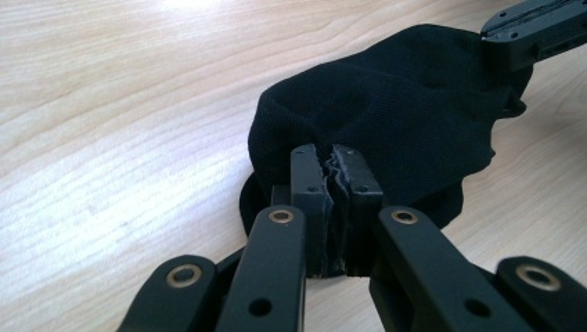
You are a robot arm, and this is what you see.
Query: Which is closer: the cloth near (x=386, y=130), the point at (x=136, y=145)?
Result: the cloth near (x=386, y=130)
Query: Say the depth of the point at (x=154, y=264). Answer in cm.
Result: 13.8 cm
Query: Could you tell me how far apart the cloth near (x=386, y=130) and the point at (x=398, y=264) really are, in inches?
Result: 2.5 in
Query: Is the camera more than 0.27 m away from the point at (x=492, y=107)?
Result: no
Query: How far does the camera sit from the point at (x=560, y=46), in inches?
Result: 5.5 in
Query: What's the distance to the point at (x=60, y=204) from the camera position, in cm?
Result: 13.7 cm
